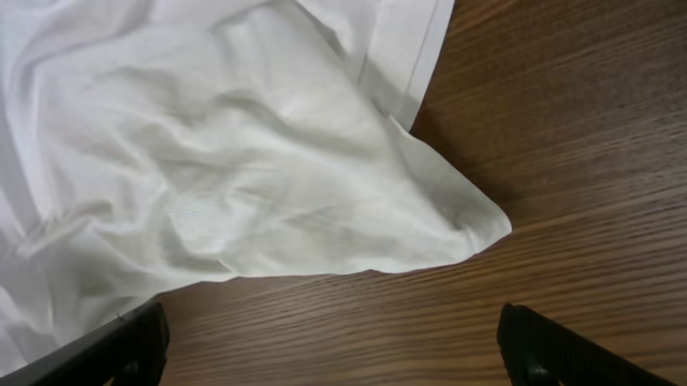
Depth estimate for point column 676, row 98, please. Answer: 165 millimetres
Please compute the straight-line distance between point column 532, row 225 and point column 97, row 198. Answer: 315 millimetres
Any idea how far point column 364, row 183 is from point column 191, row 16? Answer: 136 millimetres
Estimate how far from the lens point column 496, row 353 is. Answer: 267 millimetres
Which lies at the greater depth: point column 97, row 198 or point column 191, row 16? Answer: point column 97, row 198
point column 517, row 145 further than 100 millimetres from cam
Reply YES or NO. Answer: YES
